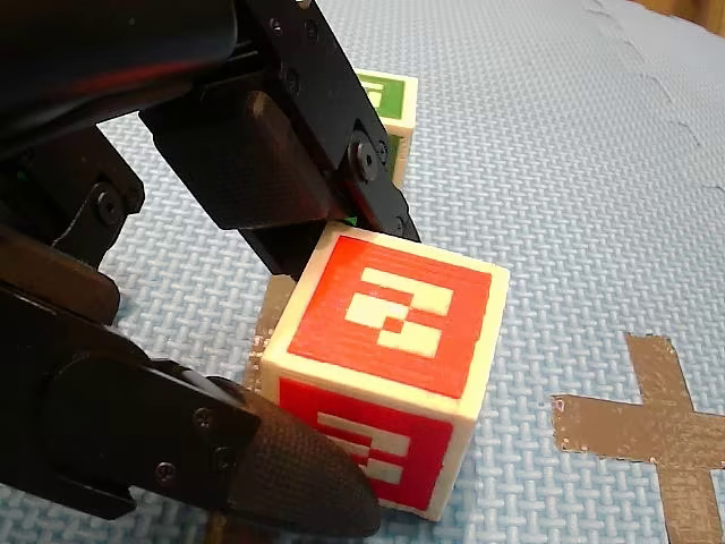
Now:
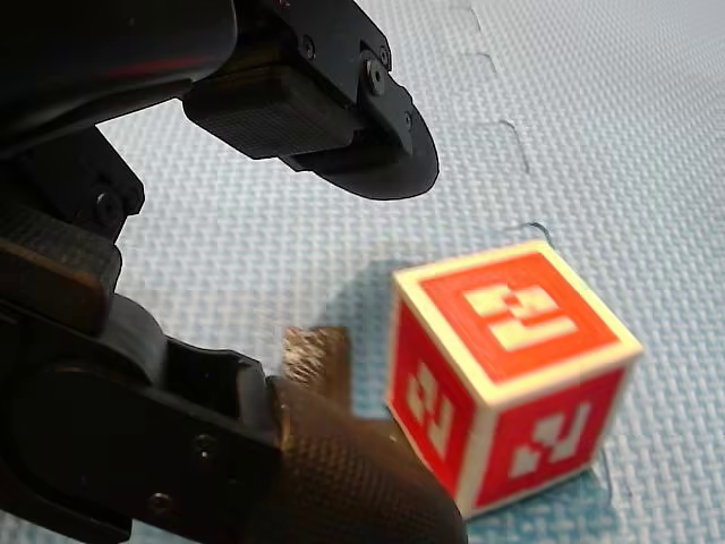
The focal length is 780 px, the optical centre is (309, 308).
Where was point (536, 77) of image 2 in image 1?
[717, 131]
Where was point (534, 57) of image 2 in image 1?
[709, 113]
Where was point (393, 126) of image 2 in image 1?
moved
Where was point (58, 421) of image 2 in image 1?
on the gripper
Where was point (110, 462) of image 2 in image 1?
on the gripper
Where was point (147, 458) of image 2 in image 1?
on the gripper
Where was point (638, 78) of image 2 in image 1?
out of view
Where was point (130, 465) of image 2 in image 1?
on the gripper
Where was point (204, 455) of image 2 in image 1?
on the gripper
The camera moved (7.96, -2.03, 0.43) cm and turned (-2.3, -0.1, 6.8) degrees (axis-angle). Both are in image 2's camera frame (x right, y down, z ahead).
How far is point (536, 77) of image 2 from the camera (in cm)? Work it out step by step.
In image 1: (717, 131)
Lens distortion: too large to triangulate
Depth: about 26.8 cm
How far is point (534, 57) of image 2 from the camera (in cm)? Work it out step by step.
In image 1: (709, 113)
Lens distortion: too large to triangulate
Depth: about 28.2 cm
